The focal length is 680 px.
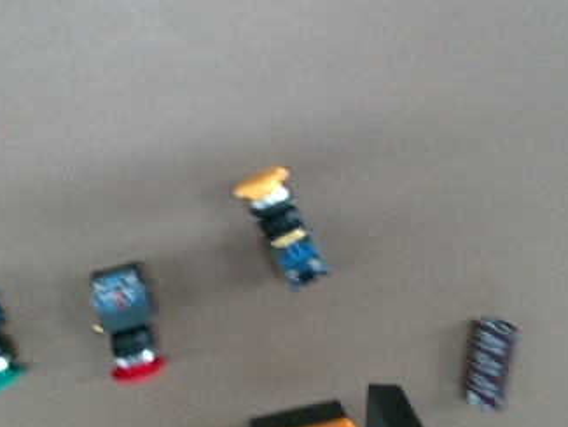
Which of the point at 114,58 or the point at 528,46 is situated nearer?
the point at 114,58

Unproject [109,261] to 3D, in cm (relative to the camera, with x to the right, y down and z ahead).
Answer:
(-12.6, 3.4, 48.1)

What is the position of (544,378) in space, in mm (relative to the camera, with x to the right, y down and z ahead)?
(197, 125, 549)

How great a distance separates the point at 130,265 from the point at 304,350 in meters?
0.14

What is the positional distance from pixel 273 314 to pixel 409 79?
0.644 feet

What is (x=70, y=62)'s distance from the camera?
44.9cm

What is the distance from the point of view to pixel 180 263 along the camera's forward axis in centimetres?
48.9

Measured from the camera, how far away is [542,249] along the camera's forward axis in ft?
1.73

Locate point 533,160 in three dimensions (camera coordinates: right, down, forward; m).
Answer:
(0.182, -0.040, 0.513)

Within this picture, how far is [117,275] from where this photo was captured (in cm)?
46.0

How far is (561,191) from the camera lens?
52.1 centimetres

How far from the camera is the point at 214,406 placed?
1.685ft

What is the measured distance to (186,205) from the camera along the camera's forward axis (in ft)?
1.58

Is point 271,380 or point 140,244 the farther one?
point 271,380

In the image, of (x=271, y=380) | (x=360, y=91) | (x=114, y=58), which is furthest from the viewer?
(x=271, y=380)

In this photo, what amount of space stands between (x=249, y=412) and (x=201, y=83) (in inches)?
9.69

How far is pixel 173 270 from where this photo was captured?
0.49 meters

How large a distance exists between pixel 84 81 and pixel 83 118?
1.01 inches

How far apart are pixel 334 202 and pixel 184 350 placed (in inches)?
6.09

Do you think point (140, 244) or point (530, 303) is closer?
point (140, 244)

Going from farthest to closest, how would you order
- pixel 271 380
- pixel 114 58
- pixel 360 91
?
pixel 271 380, pixel 360 91, pixel 114 58

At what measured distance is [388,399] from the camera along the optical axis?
0.14m

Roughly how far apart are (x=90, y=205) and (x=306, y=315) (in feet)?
0.58
